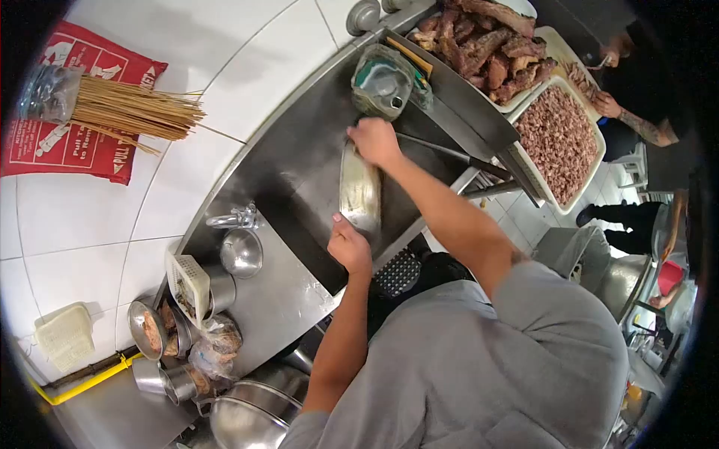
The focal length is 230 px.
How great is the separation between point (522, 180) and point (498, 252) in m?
0.33

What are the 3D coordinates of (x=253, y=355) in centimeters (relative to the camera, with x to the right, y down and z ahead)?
(-32.9, 43.8, 64.8)

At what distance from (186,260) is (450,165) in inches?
32.71

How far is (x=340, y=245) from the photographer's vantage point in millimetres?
435

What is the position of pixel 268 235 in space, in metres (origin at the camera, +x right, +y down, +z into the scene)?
(-0.229, 0.026, 0.622)

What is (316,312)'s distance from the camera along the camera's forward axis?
0.60 metres

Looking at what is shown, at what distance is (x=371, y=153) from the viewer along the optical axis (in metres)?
0.41

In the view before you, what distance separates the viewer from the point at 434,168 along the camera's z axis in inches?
27.74

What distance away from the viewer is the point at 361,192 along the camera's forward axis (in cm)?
42.7

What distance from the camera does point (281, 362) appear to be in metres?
0.73

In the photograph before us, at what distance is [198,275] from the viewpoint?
1.535 ft

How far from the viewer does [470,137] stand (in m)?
0.49

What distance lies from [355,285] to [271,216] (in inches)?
16.51

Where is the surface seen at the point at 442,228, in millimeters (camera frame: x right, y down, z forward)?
(148, 4, 353)

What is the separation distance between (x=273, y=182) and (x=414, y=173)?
450mm

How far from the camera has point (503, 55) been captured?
0.33m

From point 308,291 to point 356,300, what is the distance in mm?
228

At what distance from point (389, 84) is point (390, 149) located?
7.49 inches
